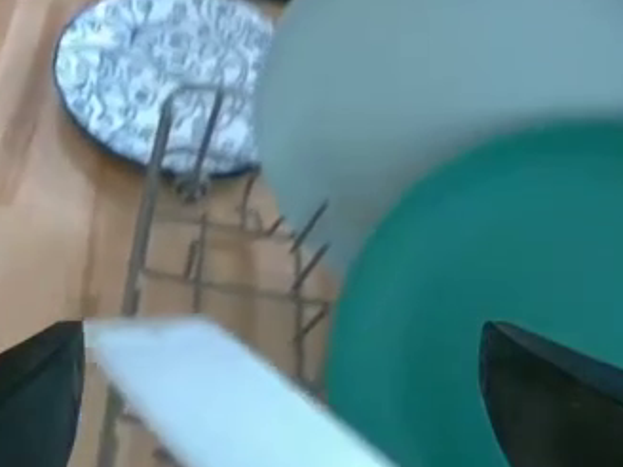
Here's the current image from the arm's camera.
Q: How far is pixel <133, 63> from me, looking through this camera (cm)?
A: I'd say 50.5 cm.
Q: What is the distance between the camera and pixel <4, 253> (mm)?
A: Maybe 398 mm.
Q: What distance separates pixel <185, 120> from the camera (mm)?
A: It's 485 mm away.
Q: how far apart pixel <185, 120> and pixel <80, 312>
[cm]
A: ~17.8 cm
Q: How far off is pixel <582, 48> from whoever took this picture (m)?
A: It's about 0.277 m away.
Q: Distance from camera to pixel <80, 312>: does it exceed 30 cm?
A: yes
